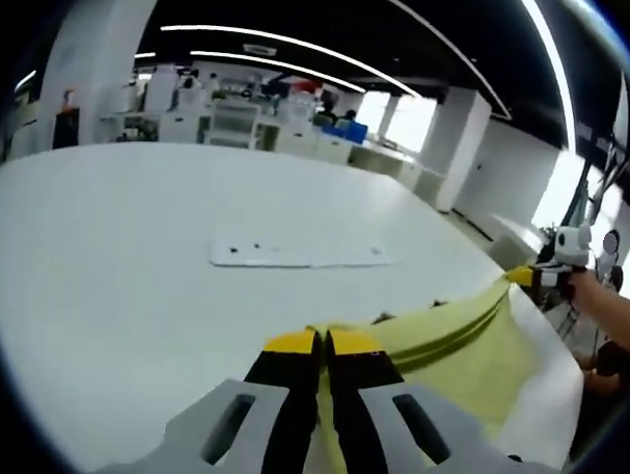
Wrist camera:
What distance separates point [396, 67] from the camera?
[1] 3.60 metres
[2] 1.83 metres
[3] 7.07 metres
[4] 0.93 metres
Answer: 1
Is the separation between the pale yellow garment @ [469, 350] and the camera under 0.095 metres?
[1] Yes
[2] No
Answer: 2
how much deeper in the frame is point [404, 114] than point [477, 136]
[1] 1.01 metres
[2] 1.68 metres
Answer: 2
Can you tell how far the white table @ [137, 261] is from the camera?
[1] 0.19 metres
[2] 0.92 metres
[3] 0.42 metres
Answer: 1
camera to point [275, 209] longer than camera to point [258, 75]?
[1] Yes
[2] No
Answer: 2
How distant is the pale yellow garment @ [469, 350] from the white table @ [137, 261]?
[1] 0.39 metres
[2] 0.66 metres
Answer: 1
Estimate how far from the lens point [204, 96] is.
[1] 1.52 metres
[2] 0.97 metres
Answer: 1
